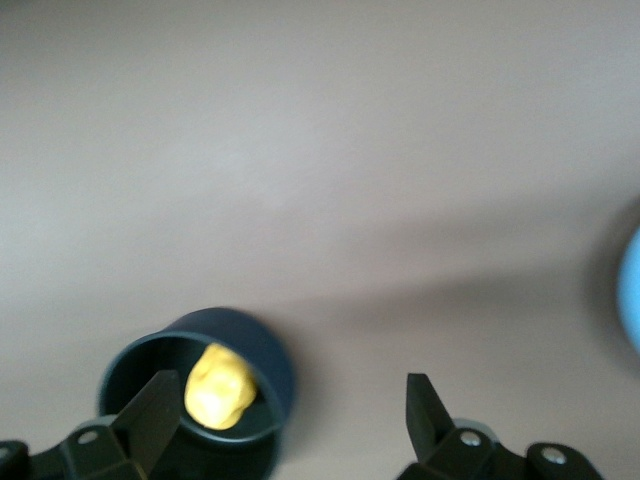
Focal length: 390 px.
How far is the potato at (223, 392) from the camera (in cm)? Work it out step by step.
Physical size ≈ 6.4 cm
Edge pixels: (191, 370), (247, 408)
Size in the image = √((247 − 191)² + (408 − 370)²) = 68 px
Depth = focal length × physical size ÷ size in the image = 390 × 6.4 ÷ 68 = 36.7 cm
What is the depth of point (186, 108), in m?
0.379
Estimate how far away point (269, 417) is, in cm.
40.2
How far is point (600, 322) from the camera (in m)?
0.347
